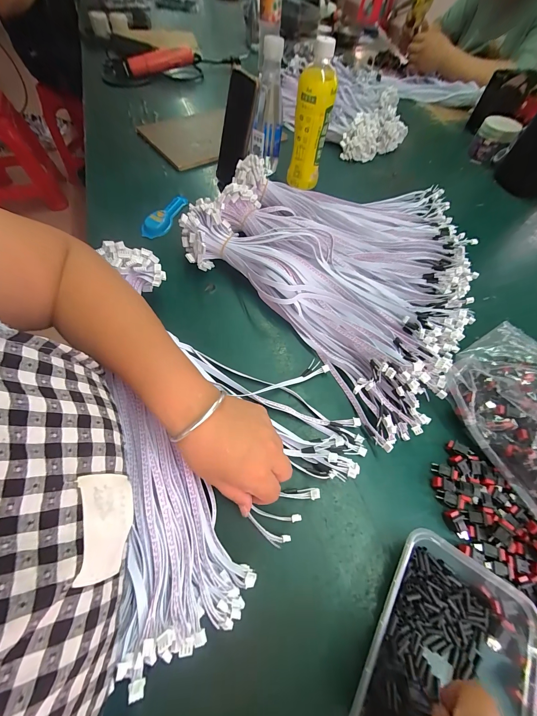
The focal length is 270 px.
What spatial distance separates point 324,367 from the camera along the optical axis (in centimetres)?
35.1

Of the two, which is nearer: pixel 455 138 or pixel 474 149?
pixel 474 149

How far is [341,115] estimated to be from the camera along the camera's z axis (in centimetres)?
70.9

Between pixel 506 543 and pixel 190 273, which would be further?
pixel 190 273

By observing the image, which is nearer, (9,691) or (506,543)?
(9,691)

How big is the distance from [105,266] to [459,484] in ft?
1.40

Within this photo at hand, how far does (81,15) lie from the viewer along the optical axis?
958 mm

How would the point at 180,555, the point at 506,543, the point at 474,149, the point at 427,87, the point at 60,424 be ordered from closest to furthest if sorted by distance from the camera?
the point at 60,424
the point at 180,555
the point at 506,543
the point at 474,149
the point at 427,87

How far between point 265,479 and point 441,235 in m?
0.49

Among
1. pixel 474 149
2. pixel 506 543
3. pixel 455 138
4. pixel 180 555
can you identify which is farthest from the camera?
pixel 455 138

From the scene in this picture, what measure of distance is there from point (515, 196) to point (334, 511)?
0.81 m

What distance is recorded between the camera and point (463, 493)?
11.24 inches

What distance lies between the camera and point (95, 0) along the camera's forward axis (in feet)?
3.40

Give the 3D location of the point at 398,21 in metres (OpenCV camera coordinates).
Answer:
(0.389, -1.005, 0.807)

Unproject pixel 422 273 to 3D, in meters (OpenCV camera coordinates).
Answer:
(0.228, -0.125, 0.401)

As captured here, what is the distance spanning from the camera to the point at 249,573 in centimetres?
23.2

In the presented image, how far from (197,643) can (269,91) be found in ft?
2.47

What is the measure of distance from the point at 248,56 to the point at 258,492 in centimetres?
155.9

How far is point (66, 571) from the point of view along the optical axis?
0.14 meters

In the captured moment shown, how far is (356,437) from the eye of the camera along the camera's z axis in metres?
0.31

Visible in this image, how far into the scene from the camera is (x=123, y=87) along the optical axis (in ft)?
2.65

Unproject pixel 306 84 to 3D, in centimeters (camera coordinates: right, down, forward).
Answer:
(5.9, -42.5, 41.9)

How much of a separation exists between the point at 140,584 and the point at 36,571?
4.18 inches
